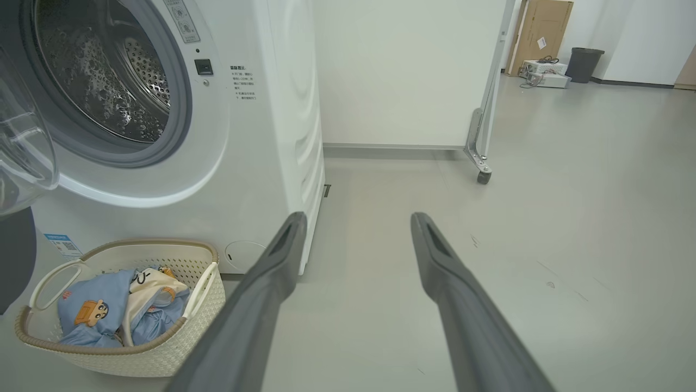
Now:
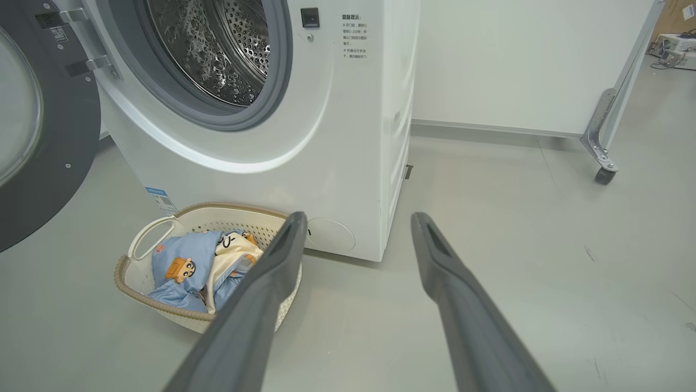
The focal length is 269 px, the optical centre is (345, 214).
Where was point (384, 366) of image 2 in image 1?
[313, 368]
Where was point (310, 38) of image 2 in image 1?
[205, 83]
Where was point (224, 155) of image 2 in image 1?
[132, 191]
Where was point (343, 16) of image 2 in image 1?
[231, 67]
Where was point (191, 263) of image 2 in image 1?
[103, 305]
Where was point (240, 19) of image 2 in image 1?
[143, 58]
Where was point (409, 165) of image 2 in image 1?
[327, 185]
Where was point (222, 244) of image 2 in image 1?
[136, 281]
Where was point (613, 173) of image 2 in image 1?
[489, 174]
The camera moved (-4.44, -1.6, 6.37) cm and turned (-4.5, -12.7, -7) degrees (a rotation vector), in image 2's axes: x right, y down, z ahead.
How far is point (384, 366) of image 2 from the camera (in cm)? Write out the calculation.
Same point in image 1: (313, 368)
Lens distortion: small
Without the rotation = (313, 368) rotated by (4.5, 12.7, 7) degrees = (356, 339)
Shift in x = 356 - 384 = -28 px
Pixels from centre = 356 - 345 = 11 px
Depth = (focal length * move right - pixels from centre * move ahead) / shift = (269 * (-4.44) - 11 * 6.37) / (-28) = (-1194.36 - 70.07) / (-28) = -1264.43 / (-28) = 45.2 cm
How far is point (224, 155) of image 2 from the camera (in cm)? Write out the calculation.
Same point in image 1: (132, 191)
Lens distortion: small
Without the rotation = (132, 191) rotated by (4.5, 12.7, 7) degrees = (219, 154)
Shift in x = 219 - 224 = -5 px, too small to triangulate
Depth: about 51.2 cm
